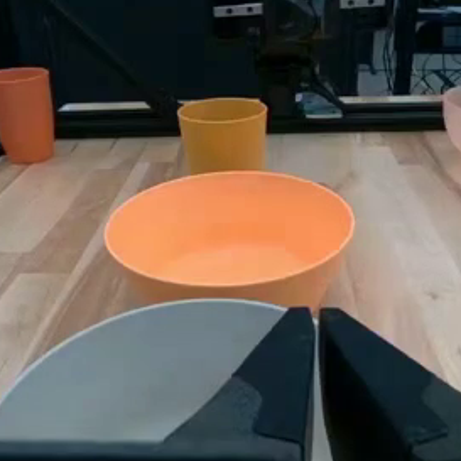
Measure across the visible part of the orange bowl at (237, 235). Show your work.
Physical span ≈ 16.3 cm
Edges: (105, 232), (346, 242)
Span in the image = √((346 - 105)² + (242 - 232)²) = 241 px
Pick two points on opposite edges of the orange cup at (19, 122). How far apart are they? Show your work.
Physical span ≈ 12.0 cm
Edges: (12, 68), (25, 163)
Span in the image = √((25 - 12)² + (163 - 68)²) = 96 px
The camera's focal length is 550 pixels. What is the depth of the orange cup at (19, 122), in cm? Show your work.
Depth = focal length · physical span / span in the image = 550 · 12.0 / 96 = 68.8 cm
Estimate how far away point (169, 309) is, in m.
0.28
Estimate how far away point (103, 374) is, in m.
0.27
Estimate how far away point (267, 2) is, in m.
0.51
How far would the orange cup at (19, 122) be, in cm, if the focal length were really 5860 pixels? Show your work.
Depth = focal length · physical span / span in the image = 5860 · 12.0 / 96 = 732.5 cm
